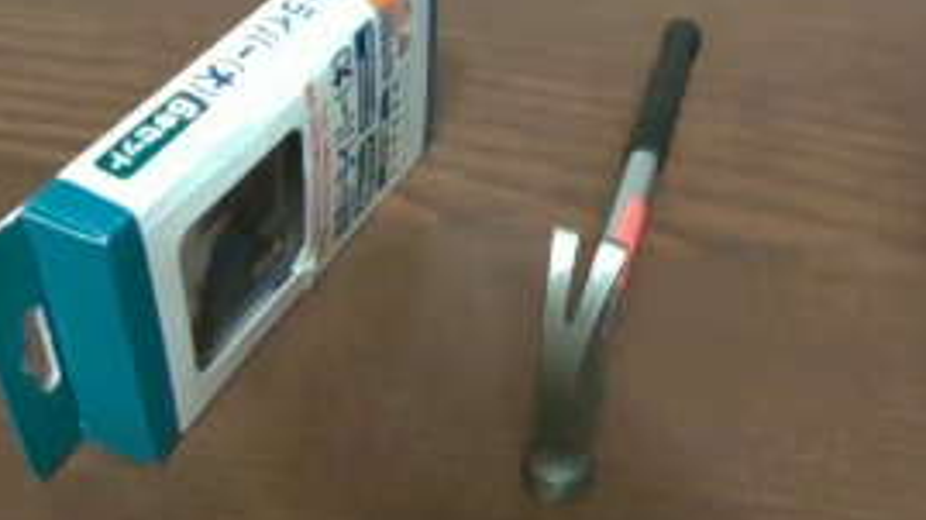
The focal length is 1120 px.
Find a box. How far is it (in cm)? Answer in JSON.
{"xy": [132, 280], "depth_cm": 22.4}
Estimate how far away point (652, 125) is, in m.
0.35
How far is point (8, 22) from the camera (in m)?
0.39
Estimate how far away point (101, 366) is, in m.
0.24
